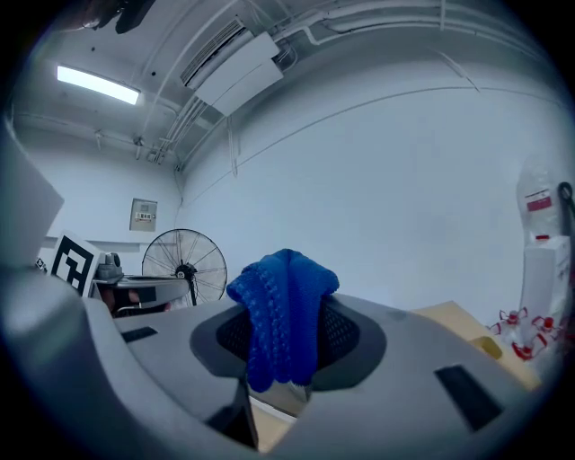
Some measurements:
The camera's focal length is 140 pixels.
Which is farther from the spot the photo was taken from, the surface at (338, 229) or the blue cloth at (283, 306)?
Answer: the surface at (338, 229)
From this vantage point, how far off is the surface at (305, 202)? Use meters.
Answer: about 0.988 m
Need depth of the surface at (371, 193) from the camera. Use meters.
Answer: about 0.755 m
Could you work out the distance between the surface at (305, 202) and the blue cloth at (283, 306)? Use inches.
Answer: about 37.2 in
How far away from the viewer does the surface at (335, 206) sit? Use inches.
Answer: about 34.2 in
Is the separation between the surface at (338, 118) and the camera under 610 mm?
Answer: no
